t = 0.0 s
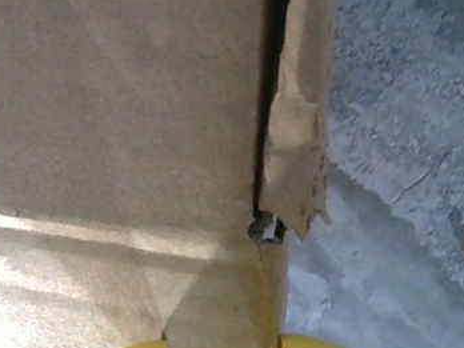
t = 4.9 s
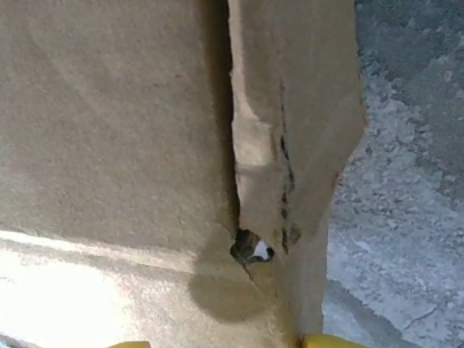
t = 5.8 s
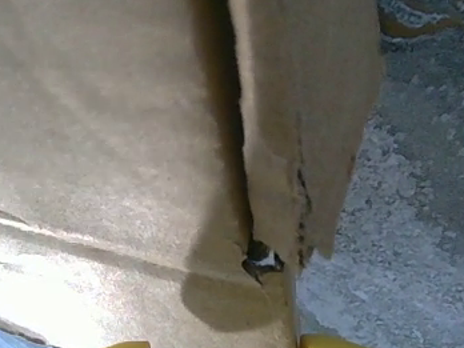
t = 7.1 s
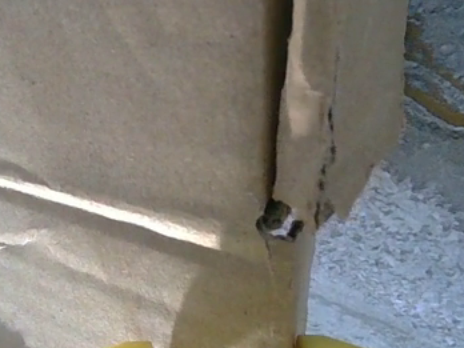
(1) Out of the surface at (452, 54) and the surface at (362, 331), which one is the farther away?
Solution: surface at (362, 331)
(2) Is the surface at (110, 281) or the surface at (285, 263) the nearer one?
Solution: surface at (285, 263)
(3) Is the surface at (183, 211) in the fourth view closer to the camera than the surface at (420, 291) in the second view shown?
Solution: yes
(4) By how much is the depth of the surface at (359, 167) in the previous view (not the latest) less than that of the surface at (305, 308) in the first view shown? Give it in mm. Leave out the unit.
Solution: 24
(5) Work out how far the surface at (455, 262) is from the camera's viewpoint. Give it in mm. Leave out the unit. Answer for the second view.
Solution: 117
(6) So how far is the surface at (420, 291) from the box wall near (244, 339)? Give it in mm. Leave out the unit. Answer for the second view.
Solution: 47
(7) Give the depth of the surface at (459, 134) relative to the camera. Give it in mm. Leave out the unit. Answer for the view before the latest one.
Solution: 101
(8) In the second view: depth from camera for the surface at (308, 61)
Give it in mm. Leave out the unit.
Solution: 81
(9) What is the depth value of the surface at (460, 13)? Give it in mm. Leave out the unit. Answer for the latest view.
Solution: 100
